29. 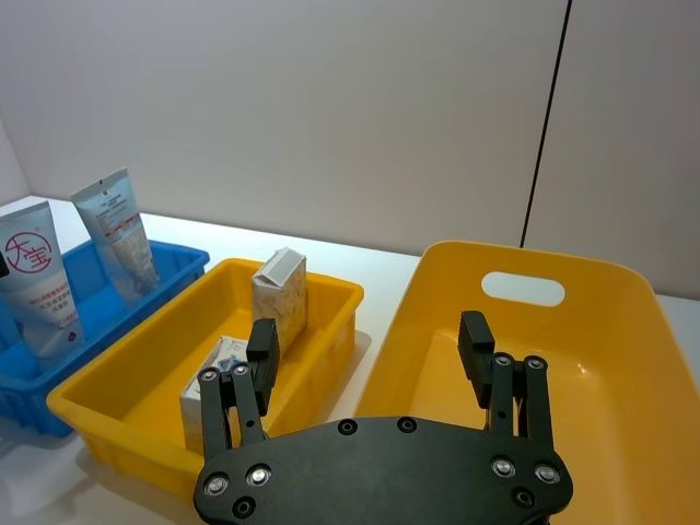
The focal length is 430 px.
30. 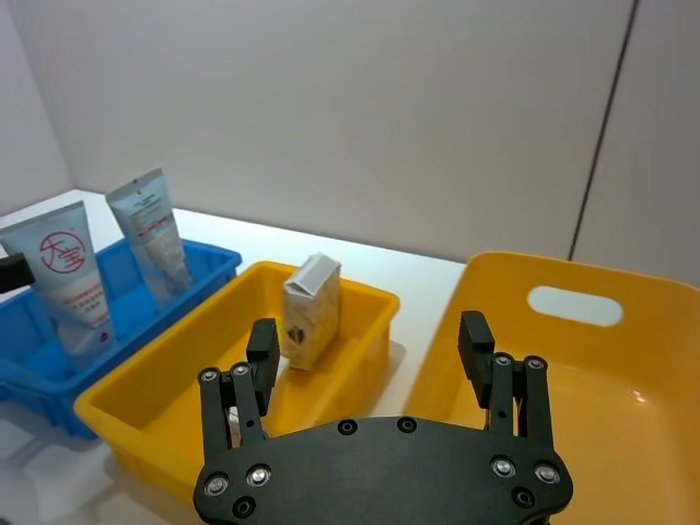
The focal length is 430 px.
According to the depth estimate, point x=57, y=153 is 33.4 inches from the camera.
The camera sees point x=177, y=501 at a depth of 13.0 inches.
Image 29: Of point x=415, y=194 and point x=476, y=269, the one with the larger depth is point x=415, y=194.
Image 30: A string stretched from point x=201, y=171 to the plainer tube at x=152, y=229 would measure 12.1 inches.
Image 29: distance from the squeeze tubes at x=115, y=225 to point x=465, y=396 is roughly 15.8 inches
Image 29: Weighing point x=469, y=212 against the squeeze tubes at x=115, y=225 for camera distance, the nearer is the squeeze tubes at x=115, y=225.
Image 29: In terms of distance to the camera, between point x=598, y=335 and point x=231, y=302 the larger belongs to point x=231, y=302.
